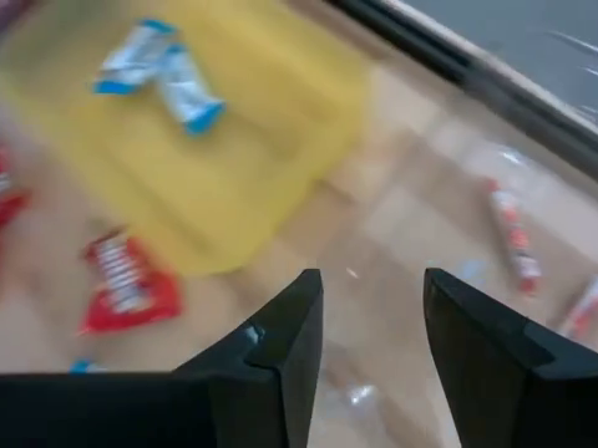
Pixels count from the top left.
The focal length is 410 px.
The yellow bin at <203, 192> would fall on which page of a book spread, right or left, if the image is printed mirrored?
right
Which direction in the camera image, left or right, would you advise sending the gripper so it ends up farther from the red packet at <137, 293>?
right
